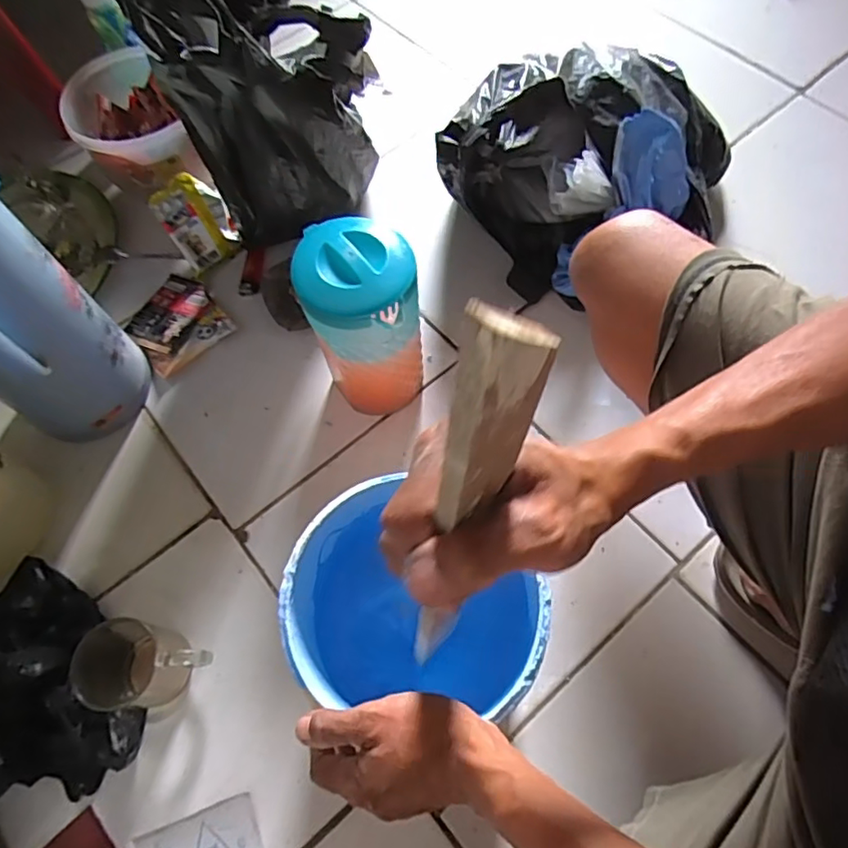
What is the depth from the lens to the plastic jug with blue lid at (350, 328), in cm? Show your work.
Edges: (351, 216), (365, 413)
True span across the view ~ 19.4 cm
Span in the image = sqrt((365 - 351)**2 + (413 - 216)**2) = 197 px
Focal length ~ 580 px
Distance = focal length * true span / span in the image = 580 * 19.4 / 197 = 57.1 cm
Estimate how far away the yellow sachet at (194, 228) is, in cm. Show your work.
Edges: (170, 180), (223, 260)
True span across the view ~ 11.7 cm
Span in the image = sqrt((223 - 170)**2 + (260 - 180)**2) = 96 px
Distance = focal length * true span / span in the image = 580 * 11.7 / 96 = 70.7 cm
